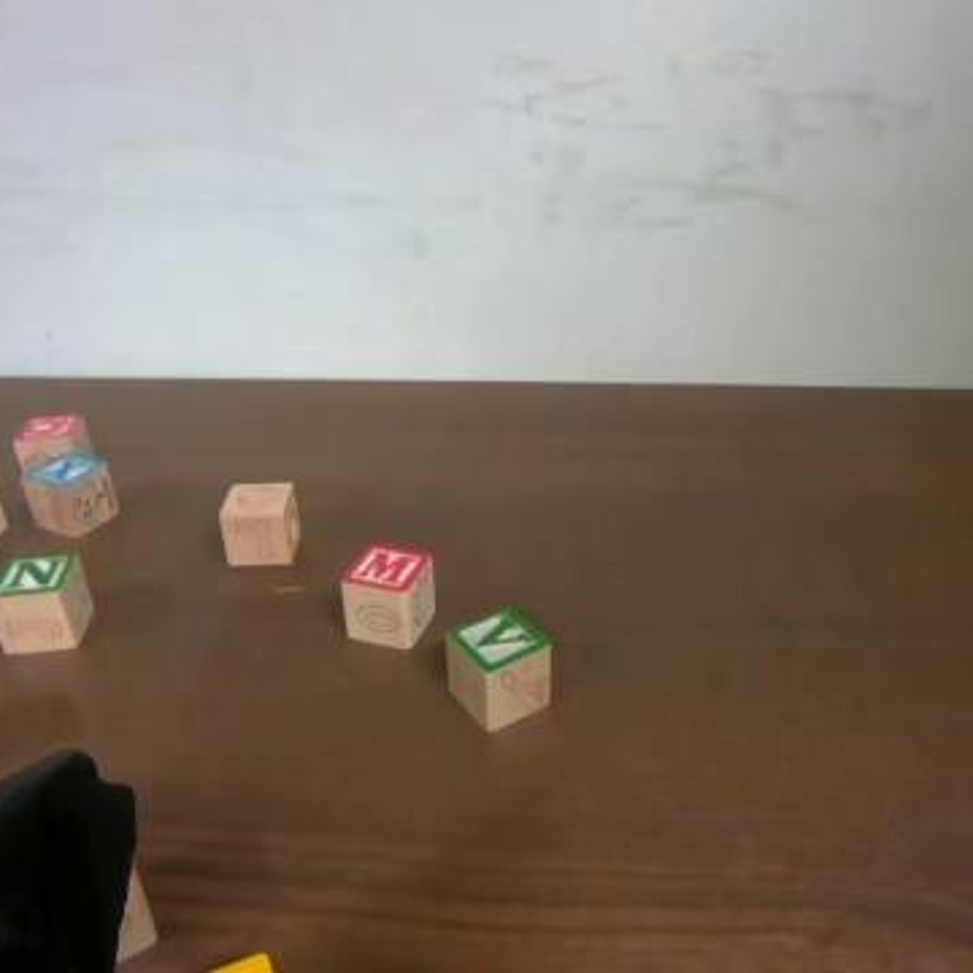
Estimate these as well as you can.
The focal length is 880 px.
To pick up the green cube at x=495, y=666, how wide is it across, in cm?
I'd say 4.3cm.
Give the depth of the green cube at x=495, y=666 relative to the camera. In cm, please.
32.2cm from the camera.
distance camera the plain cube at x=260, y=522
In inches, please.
Around 16.3in.
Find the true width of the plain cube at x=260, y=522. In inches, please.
The plain cube at x=260, y=522: about 1.4in.
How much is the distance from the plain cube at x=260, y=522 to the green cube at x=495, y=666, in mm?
I'd say 155mm.
